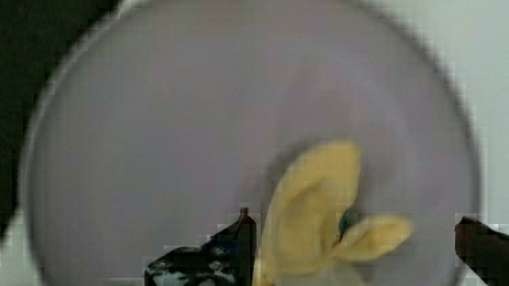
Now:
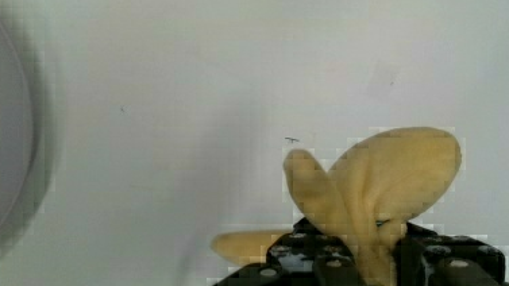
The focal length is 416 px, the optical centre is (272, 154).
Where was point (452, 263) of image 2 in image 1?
on the gripper
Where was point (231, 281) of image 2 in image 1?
on the gripper
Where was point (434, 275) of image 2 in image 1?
on the gripper
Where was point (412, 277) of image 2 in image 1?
on the gripper
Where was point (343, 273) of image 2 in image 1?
on the gripper
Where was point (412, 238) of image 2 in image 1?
on the gripper
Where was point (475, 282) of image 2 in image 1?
on the gripper
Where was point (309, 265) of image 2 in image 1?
on the gripper
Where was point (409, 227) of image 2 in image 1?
on the gripper
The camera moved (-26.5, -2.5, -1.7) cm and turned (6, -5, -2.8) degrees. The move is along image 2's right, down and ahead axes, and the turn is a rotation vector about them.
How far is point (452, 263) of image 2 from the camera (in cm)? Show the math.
Match in image 1: it moves with the camera, so can't triangulate
Estimated depth ≈ 11.8 cm
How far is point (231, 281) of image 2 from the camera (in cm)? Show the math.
Match in image 1: it moves with the camera, so can't triangulate
Estimated depth ≈ 10.5 cm
